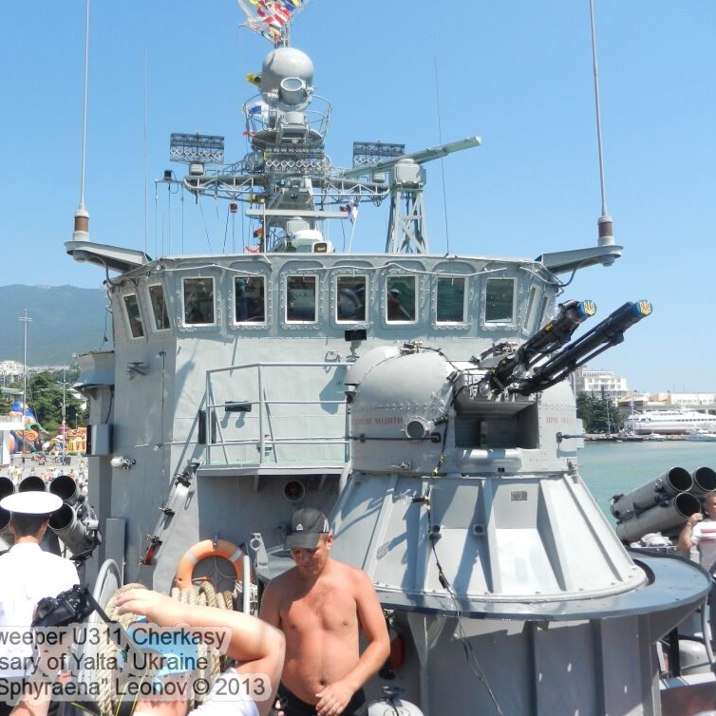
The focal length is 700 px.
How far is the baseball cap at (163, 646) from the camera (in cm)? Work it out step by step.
Opposite edges: (129, 637), (198, 638)
Real span ≈ 17.2 cm
Span in pixels = √((198 - 129)² + (638 - 637)²) = 69 px
Distance = focal length · real span / span in pixels = 700 · 17.2 / 69 = 174.5 cm
